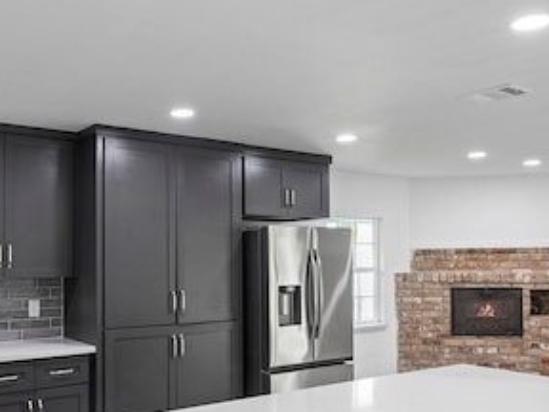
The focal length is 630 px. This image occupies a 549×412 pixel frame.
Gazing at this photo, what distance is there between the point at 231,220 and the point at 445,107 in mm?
1614

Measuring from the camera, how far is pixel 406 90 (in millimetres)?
3470

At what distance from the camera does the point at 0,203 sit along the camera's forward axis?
3784 millimetres

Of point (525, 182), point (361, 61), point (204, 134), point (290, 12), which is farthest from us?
point (525, 182)

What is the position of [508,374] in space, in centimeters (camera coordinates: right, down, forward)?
(106, 78, 301)

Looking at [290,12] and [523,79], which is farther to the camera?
[523,79]

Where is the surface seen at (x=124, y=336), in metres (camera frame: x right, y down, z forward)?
(-0.95, 0.83, 3.89)

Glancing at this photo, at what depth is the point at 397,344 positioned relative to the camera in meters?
6.91

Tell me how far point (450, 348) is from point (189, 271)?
3521mm

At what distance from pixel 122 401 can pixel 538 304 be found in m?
4.76

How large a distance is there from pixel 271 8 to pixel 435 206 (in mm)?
5214

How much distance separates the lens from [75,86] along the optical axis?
3.12 metres

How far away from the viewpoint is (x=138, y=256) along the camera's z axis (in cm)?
402

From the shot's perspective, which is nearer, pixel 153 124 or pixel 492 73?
pixel 492 73

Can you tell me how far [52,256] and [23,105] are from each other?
104 cm

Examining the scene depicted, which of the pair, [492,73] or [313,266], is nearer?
[492,73]

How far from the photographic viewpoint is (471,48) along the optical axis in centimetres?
282

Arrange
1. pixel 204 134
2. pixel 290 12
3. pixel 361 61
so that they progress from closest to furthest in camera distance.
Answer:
pixel 290 12 → pixel 361 61 → pixel 204 134

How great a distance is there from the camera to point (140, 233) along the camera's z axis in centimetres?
404

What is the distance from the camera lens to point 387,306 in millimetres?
6906

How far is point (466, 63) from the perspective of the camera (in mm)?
3034

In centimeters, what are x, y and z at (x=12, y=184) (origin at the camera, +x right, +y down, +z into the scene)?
(-165, -14, 385)

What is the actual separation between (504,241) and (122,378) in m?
4.61
